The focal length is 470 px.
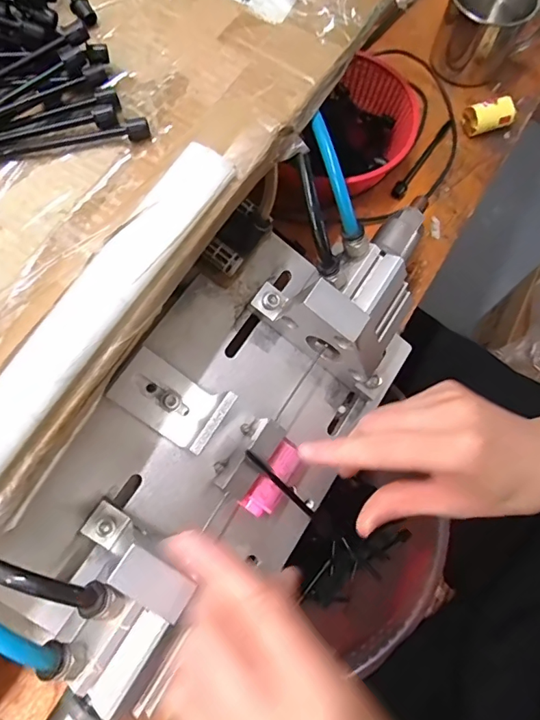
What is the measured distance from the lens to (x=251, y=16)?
10.54 inches

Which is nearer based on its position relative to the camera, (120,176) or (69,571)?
(120,176)

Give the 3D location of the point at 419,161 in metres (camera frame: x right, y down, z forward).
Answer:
(0.136, -0.181, 0.420)

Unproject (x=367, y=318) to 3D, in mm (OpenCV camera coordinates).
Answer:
(56, -24, 271)

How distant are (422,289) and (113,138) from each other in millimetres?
254

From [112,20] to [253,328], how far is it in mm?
200

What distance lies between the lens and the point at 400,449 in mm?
234

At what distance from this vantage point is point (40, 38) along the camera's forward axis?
23.6cm

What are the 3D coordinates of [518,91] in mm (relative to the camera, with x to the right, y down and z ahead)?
(240, -260, 445)

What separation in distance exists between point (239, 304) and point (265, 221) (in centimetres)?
5.8

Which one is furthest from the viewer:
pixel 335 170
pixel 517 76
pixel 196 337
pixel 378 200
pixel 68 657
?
pixel 517 76

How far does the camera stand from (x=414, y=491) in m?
0.255

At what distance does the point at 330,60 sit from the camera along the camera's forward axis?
0.264 meters

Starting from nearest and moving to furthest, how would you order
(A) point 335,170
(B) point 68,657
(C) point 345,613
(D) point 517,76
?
(B) point 68,657 → (A) point 335,170 → (D) point 517,76 → (C) point 345,613

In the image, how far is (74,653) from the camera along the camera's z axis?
215 millimetres

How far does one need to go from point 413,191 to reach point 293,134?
7.36 inches

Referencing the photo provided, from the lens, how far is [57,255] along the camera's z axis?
22.7 centimetres

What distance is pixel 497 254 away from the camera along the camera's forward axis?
1469 millimetres

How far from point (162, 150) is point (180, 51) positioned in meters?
0.069

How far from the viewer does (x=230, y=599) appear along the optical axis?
18.8 cm

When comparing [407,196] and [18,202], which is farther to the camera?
[407,196]

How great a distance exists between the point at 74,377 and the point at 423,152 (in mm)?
369

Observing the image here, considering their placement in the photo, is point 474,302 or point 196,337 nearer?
point 196,337
